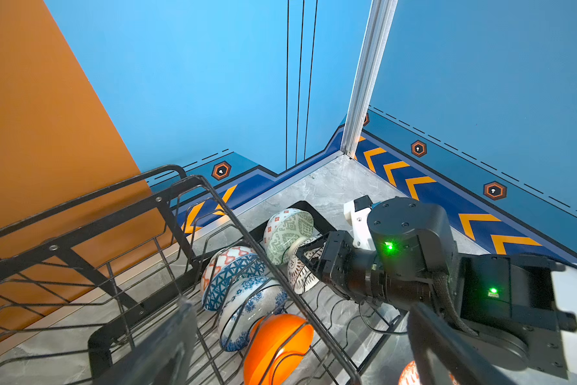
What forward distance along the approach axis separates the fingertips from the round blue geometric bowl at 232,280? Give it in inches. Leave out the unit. 7.1
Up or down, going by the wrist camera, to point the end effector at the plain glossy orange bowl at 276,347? down
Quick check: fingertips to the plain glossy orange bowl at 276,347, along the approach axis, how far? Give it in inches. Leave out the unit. 4.1
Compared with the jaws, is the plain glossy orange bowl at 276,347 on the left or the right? left
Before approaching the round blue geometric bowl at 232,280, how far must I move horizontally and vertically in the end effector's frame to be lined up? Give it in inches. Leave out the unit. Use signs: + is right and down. [-4.2, 6.9]
